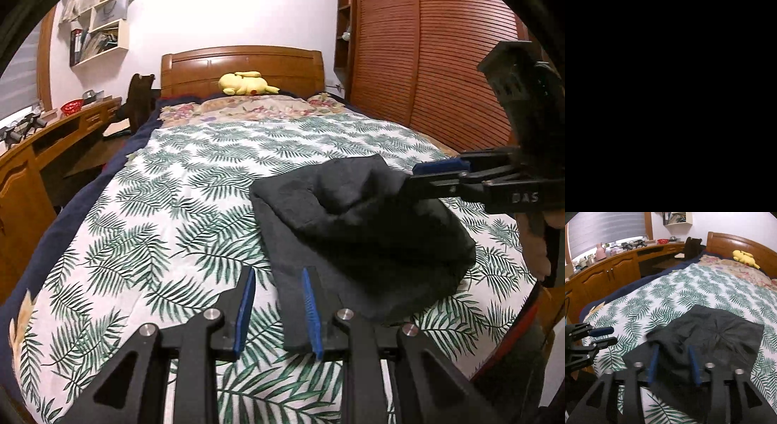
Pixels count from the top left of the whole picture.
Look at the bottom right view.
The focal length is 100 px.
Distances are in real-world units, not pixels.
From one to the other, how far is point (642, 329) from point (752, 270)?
1.48 metres

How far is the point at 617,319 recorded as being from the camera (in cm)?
38.3

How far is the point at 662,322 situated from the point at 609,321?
238mm

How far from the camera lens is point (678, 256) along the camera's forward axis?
1.42 metres

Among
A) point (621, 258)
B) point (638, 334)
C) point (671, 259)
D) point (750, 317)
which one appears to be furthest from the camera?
point (671, 259)

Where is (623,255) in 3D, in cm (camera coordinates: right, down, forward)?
(-53.9, -70.5, 87.8)

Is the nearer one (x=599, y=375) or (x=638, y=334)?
(x=599, y=375)

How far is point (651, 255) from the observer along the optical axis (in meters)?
1.19

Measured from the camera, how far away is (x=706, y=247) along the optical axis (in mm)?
1407

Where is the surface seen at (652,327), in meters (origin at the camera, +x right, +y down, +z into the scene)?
(-0.067, 0.033, 0.361)

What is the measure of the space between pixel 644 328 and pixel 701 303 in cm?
27.6

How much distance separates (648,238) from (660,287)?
4.987ft

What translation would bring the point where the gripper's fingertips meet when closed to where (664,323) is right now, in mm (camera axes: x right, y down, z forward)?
(-30, -18, 242)

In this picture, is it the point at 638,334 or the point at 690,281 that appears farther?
the point at 690,281

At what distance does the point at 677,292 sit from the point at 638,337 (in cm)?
32.3

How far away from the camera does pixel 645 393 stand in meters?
0.18

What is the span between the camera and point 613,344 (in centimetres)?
16.6

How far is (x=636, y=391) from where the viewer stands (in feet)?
0.15

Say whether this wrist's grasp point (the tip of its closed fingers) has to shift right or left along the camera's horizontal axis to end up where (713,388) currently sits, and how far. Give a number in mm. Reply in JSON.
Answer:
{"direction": "right", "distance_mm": 23}

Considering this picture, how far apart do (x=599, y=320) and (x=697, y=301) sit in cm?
48.8

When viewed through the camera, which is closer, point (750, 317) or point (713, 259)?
point (750, 317)

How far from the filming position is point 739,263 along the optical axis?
1.03 metres

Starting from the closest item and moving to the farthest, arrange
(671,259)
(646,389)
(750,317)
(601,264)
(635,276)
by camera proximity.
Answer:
(646,389)
(750,317)
(601,264)
(635,276)
(671,259)

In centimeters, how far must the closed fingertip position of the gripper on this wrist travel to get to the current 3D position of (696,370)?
6.0

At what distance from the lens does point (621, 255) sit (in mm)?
861

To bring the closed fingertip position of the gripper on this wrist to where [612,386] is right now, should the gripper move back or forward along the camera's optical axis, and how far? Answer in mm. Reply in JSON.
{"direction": "back", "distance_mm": 79}

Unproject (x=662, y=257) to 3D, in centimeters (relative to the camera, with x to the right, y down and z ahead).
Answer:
(-14.4, -98.6, 143.2)
